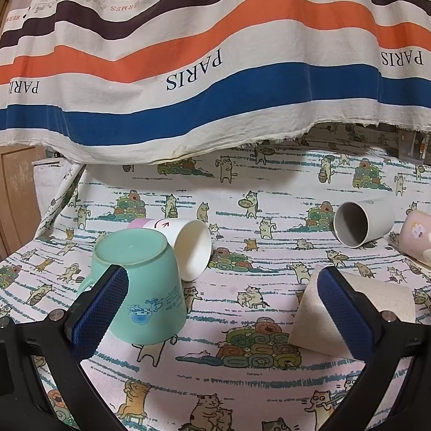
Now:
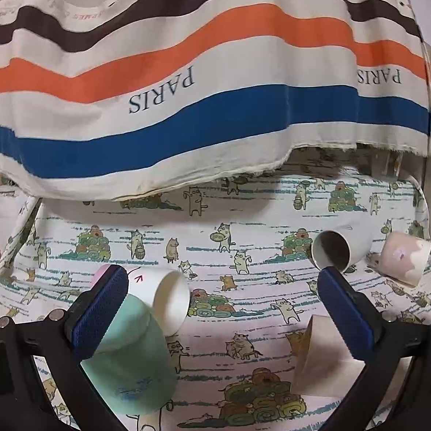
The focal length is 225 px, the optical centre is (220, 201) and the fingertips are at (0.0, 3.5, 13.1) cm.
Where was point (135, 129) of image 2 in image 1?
[171, 103]
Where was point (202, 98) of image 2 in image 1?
[229, 75]
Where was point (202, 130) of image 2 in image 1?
[229, 102]
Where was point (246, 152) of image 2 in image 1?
[268, 121]
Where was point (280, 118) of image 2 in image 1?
[301, 93]
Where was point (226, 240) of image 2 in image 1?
[253, 207]
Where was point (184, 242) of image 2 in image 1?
[214, 207]
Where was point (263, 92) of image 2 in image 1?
[284, 69]
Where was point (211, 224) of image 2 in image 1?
[240, 191]
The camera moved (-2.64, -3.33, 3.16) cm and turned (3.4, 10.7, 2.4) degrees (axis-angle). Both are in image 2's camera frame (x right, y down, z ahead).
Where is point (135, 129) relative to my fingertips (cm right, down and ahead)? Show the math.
Same point in image 1: (171, 103)
Lens distortion: too large to triangulate
Depth by eye: about 31.0 cm
Right of the camera: about -13.0 cm
Down from the camera: about -10.9 cm
From the fingertips = (right, down, depth) - fingertips = (-13.0, -10.9, 31.0) - (0.0, 3.5, 13.1) = (-13.0, -14.4, 17.9) cm
Would closing now pinch that exact spot? no
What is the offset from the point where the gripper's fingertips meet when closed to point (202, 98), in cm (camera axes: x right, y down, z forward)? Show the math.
Same point in image 1: (229, 75)
Lens distortion: too large to triangulate
Depth by eye: about 26.6 cm
Right of the camera: about -2.4 cm
Down from the camera: about -13.2 cm
From the fingertips = (right, down, depth) - fingertips = (-2.4, -13.2, 26.6) - (0.0, 3.5, 13.1) = (-2.4, -16.7, 13.5) cm
Would closing now pinch that exact spot? no
